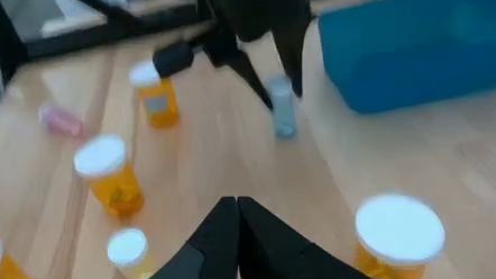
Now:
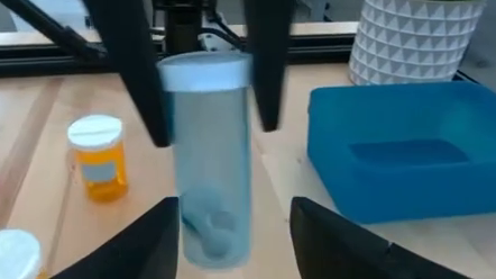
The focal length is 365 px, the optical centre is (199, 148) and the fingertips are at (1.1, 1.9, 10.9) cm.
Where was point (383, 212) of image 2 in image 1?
[386, 102]
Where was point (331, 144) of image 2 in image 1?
[345, 59]
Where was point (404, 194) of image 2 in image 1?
[401, 83]
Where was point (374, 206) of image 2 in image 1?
[377, 98]
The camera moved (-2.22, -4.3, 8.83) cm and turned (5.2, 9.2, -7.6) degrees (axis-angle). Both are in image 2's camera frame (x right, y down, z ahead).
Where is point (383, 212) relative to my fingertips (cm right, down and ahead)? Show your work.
In image 1: (386, 102)
Lens distortion: small
Without the rotation = (386, 102) rotated by (-5.2, -9.2, 7.6) degrees = (319, 157)
Disparity in x = 319 - 383 = -64 px
Pixels from centre = 319 - 199 = 120 px
Depth = (focal length · move right - pixels from centre · move ahead) / disparity = (365 · (-2.22) - 120 · 8.83) / (-64) = (-810.3 - 1059.6) / (-64) = -1869.9 / (-64) = 29.2 cm
Right of the camera = (x - centre x) · depth / focal length = (383 - 199) · 29.2 / 365 = 14.7 cm
Down from the camera = (y - centre y) · depth / focal length = (212 - 148) · 29.2 / 365 = 5.1 cm
From the fingertips = (right, down, depth) - fingertips = (14.7, 5.1, 29.2) - (1.1, 1.9, 10.9) = (13.6, 3.2, 18.3) cm
Between the fingers? no
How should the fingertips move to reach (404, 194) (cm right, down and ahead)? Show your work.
In image 1: (401, 83)
Lens distortion: small
Without the rotation = (401, 83) rotated by (-5.2, -9.2, 7.6) degrees = (333, 141)
Disparity in x = 333 - 404 = -71 px
Pixels from centre = 333 - 199 = 134 px
Depth = (focal length · move right - pixels from centre · move ahead) / disparity = (365 · (-2.22) - 134 · 8.83) / (-71) = (-810.3 - 1183.22) / (-71) = -1993.52 / (-71) = 28.1 cm
Right of the camera ≈ 16.0 cm
Down from the camera ≈ 3.6 cm
From the fingertips = (right, down, depth) - fingertips = (16.0, 3.6, 28.1) - (1.1, 1.9, 10.9) = (14.9, 1.7, 17.2) cm
Between the fingers? no
